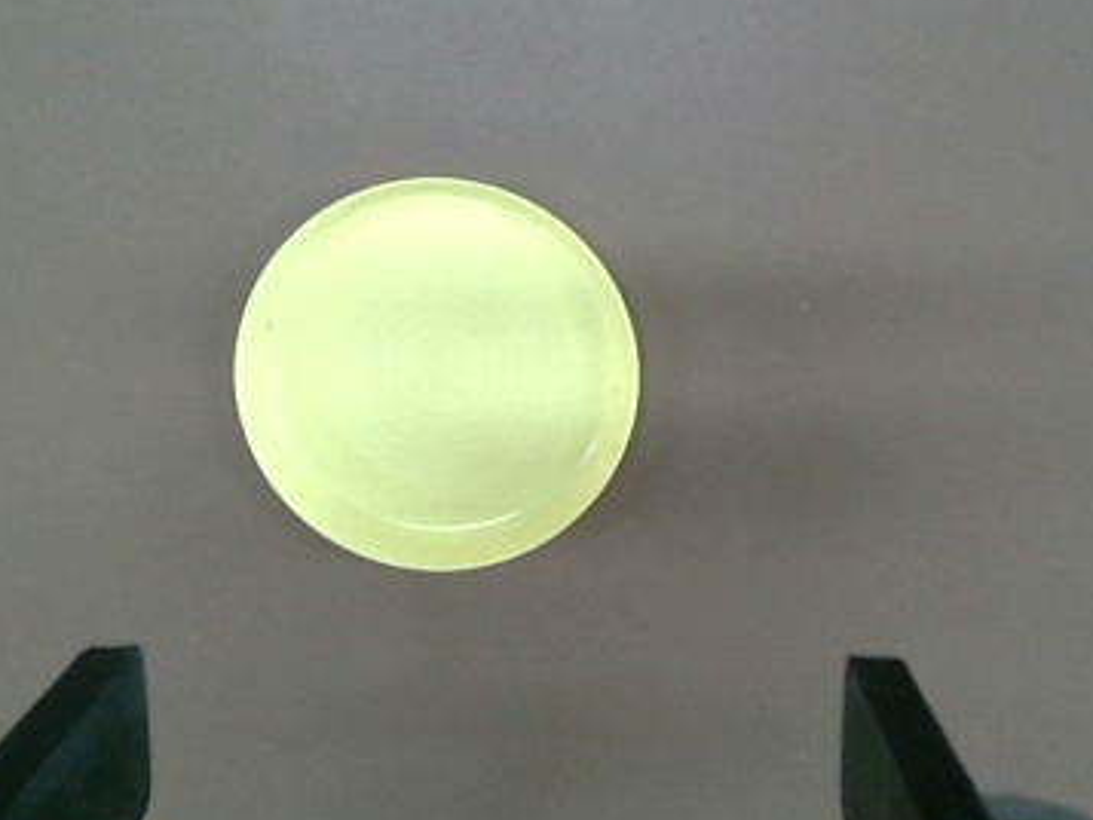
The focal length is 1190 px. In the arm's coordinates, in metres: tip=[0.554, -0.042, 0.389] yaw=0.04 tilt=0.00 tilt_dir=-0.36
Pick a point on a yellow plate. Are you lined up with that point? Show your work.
Yellow plate: pixel (436, 344)
Spot straight below the gripper: (550, 281)
Gap right in the image ~ -0.054 m
Gap up in the image ~ -0.029 m
Image right, in the arm's axes = (cos(yaw), sin(yaw)) = (cos(0.04), sin(0.04)) = (0.999, 0.040)
Image up, in the arm's axes = (-sin(yaw), cos(yaw)) = (-0.040, 0.999)
Move = gap right * image right + gap up * image up = -0.054 * (0.999, 0.040) + (-0.029) * (-0.040, 0.999) = (-0.053, -0.031) m
Goal = tip + move = (0.554, -0.042) + (-0.053, -0.031) = (0.501, -0.073) m
Length of the move = sqrt((-0.053)**2 + (-0.031)**2) = 0.061 m
Lined up (within 0.02 m)? 0.061 >= 0.02, so no
